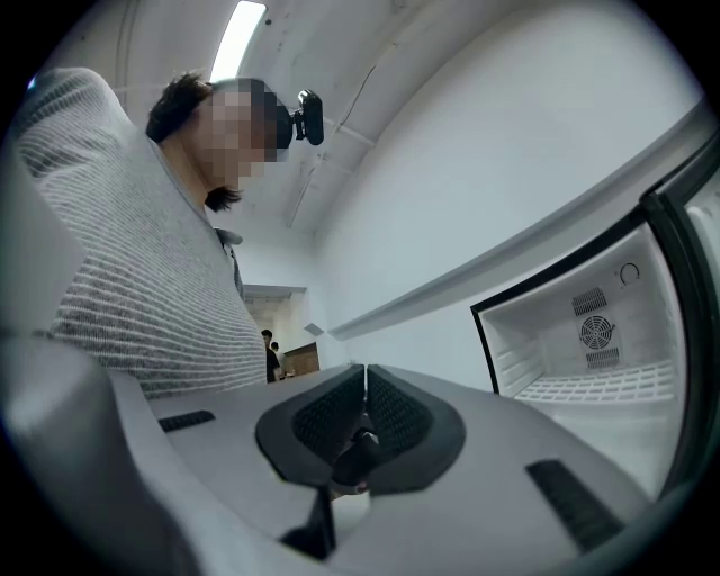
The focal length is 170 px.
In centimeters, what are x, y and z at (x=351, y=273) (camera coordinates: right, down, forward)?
(-11.7, -10.5, 168.8)

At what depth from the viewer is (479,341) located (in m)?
0.789

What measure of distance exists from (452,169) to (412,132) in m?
0.588

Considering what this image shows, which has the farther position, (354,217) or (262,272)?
(262,272)

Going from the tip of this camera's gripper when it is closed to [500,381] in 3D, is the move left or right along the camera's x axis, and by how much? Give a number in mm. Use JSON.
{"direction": "right", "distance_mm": 330}

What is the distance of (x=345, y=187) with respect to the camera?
1.881 m

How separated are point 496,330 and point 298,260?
243.0 cm

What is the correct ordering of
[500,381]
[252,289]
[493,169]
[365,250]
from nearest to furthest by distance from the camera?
[500,381], [493,169], [365,250], [252,289]

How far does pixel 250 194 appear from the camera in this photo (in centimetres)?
192.4

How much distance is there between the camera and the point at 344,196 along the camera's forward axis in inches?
74.23

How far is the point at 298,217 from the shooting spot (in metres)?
2.313

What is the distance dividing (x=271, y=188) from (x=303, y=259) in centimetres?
109.5

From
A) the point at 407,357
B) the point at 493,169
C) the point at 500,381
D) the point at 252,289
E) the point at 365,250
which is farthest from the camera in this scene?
the point at 252,289

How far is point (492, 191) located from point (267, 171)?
231.3 cm

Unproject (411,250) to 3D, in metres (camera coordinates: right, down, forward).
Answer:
(0.319, -0.227, 1.093)

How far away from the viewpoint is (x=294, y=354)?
3.523 metres

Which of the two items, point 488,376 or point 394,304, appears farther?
point 394,304

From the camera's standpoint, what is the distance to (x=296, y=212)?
7.201 ft

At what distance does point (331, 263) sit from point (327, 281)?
0.235 m

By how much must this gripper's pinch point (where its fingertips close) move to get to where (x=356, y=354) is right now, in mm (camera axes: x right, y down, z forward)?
(-72, 718, 1659)

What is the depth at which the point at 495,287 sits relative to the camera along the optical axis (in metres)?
0.747

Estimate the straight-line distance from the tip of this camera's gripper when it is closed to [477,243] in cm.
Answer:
89.5

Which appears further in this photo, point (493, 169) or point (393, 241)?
point (393, 241)

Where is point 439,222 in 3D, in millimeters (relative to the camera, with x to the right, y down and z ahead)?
(449, -368, 920)

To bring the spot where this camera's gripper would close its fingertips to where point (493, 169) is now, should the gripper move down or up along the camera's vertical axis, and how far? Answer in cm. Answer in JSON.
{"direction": "up", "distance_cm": 64.1}

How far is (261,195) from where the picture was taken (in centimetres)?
200.2

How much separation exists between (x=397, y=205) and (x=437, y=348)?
3.449 ft
